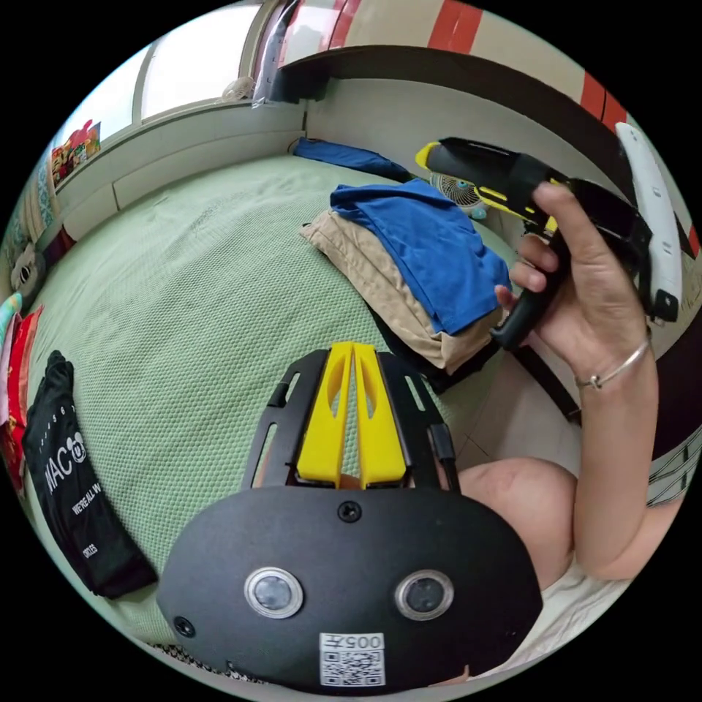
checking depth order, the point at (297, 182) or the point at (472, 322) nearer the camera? The point at (472, 322)
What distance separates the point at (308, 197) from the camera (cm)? About 57.5 centimeters
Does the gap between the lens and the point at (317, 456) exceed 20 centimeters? No
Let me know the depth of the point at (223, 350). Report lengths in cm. About 31.2 centimeters
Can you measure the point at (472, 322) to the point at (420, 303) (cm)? About 9.0 centimeters
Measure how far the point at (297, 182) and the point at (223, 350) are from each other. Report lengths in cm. About 79.5 centimeters
